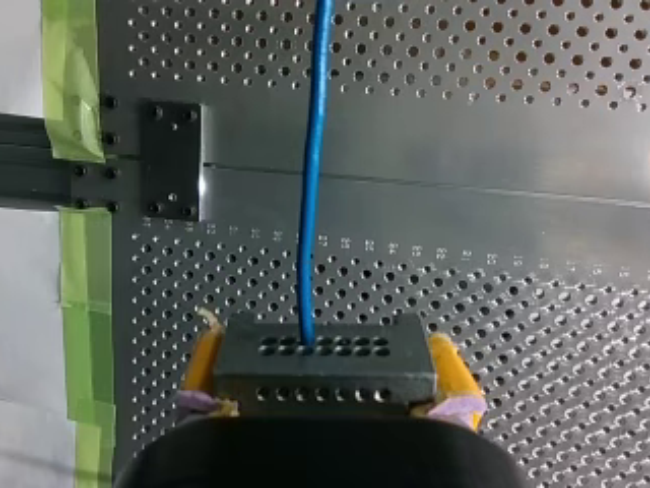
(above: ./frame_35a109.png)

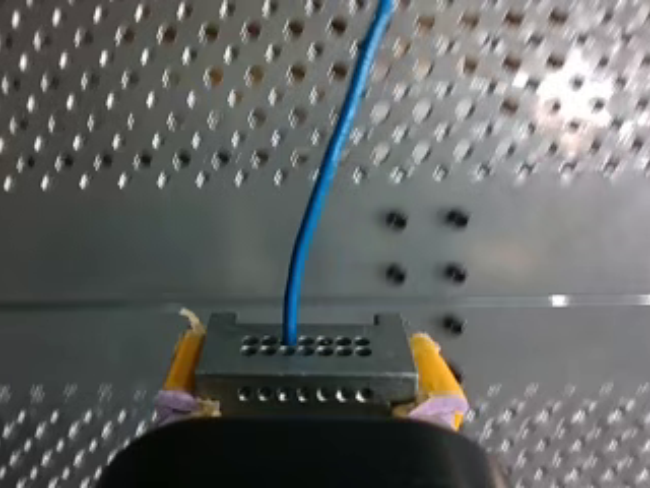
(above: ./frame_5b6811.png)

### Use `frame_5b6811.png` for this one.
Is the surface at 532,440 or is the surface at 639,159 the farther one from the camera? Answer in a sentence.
As for the surface at 532,440 and the surface at 639,159, the farther away is the surface at 532,440.

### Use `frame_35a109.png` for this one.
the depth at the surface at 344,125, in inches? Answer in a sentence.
The surface at 344,125 appears at a camera distance of 19.5 inches.

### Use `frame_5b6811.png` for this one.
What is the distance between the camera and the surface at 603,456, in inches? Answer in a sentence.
The surface at 603,456 is at a depth of 13.9 inches.

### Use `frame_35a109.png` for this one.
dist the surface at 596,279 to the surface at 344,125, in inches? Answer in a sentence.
The actual distance between the surface at 596,279 and the surface at 344,125 is close to 9.2 inches.

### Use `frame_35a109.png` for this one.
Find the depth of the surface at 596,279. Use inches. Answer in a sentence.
The camera depth at the surface at 596,279 is 19.1 inches.

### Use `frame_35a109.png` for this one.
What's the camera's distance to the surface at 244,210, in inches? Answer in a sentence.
Relative to the camera, the surface at 244,210 sits at a depth of 20.7 inches.

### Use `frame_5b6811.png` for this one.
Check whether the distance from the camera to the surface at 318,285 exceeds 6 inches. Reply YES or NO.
YES

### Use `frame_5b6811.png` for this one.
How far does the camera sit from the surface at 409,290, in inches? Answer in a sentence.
The surface at 409,290 is at a depth of 12.7 inches.

